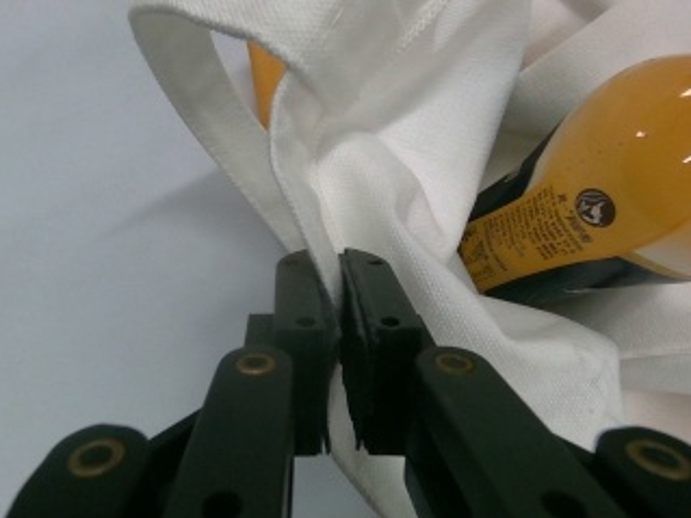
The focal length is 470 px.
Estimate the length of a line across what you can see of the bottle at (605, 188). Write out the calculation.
Real size ≈ 5.5 cm
Endpoints: (591, 95), (621, 285)
Size in the image = √((621 - 591)² + (285 - 95)²) = 192 px
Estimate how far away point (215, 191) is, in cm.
22.4
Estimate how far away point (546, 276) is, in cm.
15.0
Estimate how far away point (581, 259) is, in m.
0.133
